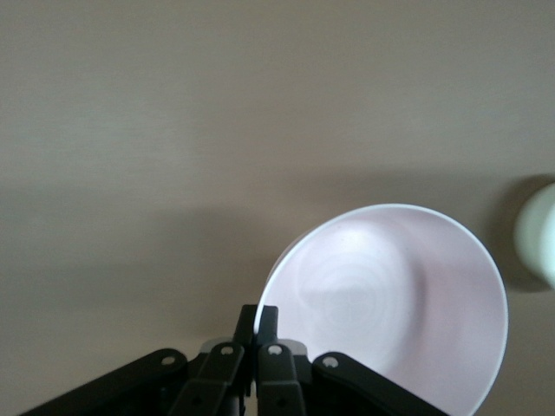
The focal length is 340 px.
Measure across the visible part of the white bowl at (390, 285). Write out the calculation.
Real span ≈ 10.3 cm
Edges: (285, 251), (506, 337)
Apparent span = √((506 - 285)² + (337 - 251)²) = 237 px
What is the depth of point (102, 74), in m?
0.278
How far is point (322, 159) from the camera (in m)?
0.299
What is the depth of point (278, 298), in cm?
16.9
